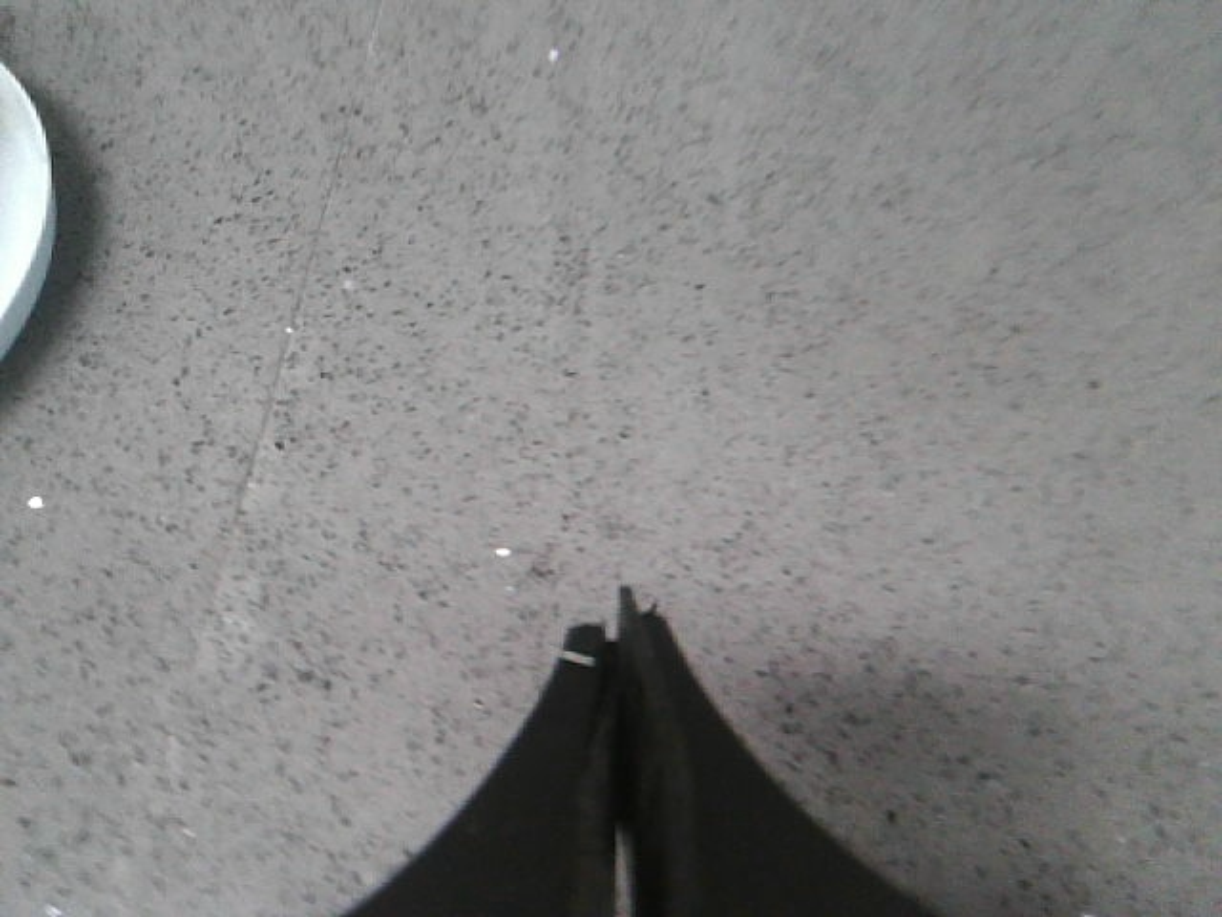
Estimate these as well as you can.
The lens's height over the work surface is 0.241m.
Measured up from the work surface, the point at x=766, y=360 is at 0.000m.
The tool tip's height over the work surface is 0.122m.
